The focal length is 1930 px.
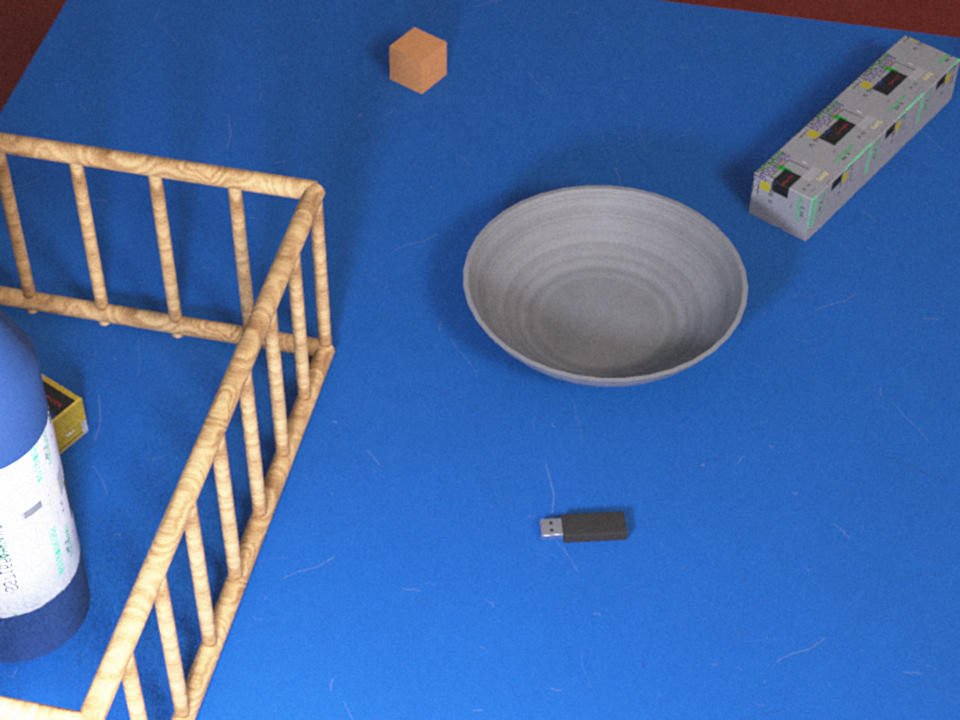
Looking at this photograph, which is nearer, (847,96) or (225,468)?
(225,468)

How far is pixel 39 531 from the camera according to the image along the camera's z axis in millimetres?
965

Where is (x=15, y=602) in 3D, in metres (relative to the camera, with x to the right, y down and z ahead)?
(-0.238, 0.124, 0.988)

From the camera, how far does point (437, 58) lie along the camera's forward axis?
135.8 cm

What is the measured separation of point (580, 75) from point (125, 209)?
1.116ft

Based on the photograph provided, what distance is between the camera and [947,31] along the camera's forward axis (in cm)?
242.4

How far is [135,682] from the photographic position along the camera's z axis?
886 millimetres

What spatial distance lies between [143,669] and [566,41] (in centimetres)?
60.4

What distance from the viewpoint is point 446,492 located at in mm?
1108

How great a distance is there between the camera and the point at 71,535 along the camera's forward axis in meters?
1.001

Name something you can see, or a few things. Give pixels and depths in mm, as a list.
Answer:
- bowl (605,285): 1223 mm
- USB stick (585,527): 1082 mm

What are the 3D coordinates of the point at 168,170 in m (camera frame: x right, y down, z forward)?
(-0.176, -0.107, 1.091)

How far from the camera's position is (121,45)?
1.399 meters

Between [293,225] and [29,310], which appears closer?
[293,225]

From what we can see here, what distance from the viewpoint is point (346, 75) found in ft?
4.517

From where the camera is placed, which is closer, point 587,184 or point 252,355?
point 252,355

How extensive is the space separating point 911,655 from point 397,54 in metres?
0.571

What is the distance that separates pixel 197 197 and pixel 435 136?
17.1cm
